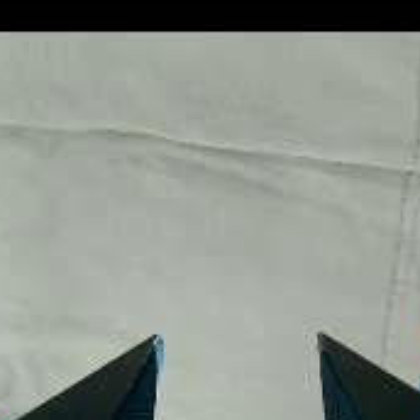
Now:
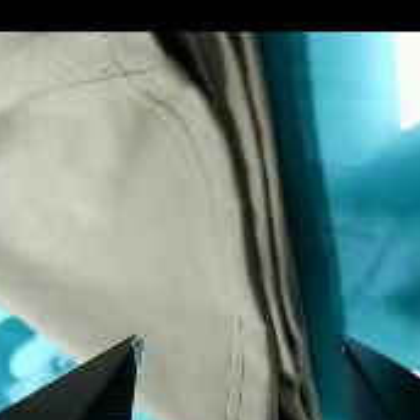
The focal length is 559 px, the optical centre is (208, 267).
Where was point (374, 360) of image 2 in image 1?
on the gripper
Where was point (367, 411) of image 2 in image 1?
on the gripper
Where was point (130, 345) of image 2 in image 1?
on the gripper
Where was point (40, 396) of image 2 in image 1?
on the gripper
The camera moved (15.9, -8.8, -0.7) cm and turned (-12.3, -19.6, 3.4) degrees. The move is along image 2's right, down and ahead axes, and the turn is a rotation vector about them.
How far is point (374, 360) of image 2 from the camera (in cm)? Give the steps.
Match in image 1: it moves with the camera, so can't triangulate
Estimated depth ≈ 14.2 cm
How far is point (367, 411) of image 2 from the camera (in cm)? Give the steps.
Match in image 1: it moves with the camera, so can't triangulate
Estimated depth ≈ 13.8 cm
